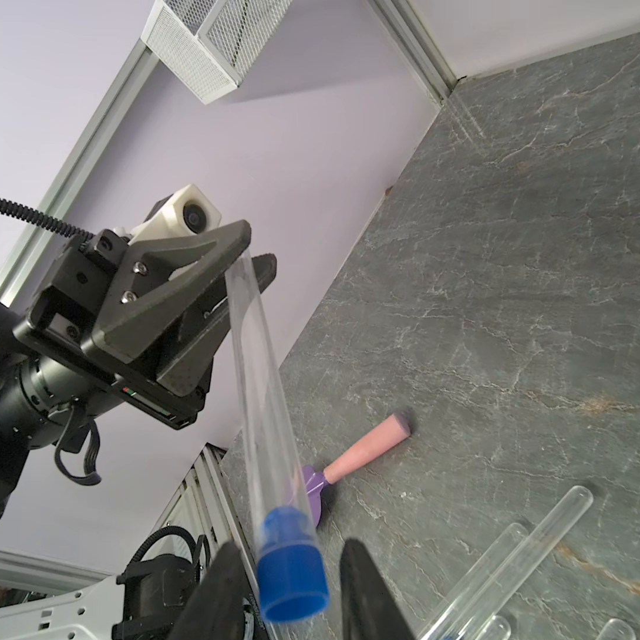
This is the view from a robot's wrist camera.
**Is the blue stopper at [290, 563] more than 30mm wide, edge to edge? Reply YES or NO.**
NO.

**Guess how far the blue stopper at [290, 563] is from the lens. (Unit: mm)**
84mm.

